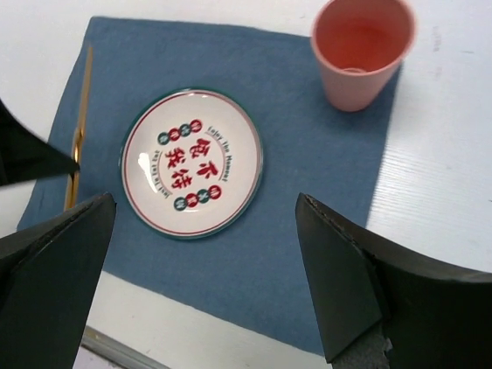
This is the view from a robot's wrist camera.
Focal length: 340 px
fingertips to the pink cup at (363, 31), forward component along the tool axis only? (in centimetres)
25 centimetres

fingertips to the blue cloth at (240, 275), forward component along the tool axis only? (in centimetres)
8 centimetres

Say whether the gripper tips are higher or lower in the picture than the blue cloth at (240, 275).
Higher

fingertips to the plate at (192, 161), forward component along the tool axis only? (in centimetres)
21 centimetres

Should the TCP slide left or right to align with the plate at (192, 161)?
Left

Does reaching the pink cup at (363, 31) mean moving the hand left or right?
Right

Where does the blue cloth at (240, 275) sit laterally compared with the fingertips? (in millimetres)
32 millimetres to the right

